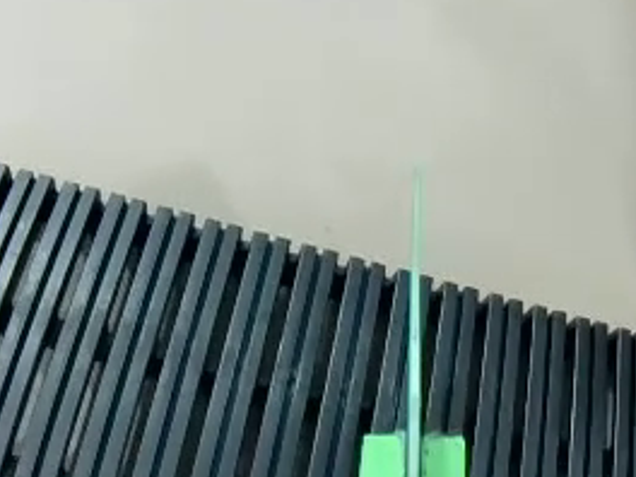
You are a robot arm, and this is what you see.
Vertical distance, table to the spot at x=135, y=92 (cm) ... 0
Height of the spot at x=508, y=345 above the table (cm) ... 2
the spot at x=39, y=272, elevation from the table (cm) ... 2
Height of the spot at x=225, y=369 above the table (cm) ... 2
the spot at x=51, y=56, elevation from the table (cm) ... 0
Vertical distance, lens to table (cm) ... 26
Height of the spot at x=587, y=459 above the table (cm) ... 2
